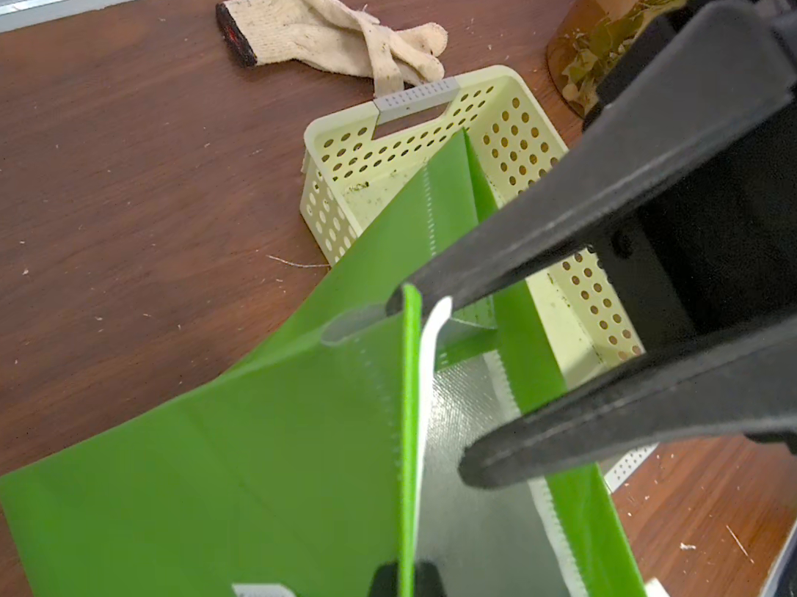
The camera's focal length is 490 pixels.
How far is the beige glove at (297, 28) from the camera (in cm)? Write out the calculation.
Real span ≈ 20.6 cm
Edges: (217, 10), (438, 62)
Span in the image = sqrt((438 - 217)^2 + (62 - 10)^2) = 227 px
Distance from the camera = focal length * real span / span in the image = 490 * 20.6 / 227 = 44.5 cm
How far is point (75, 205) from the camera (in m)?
0.347
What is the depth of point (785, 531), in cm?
46.9
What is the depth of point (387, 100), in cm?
36.6
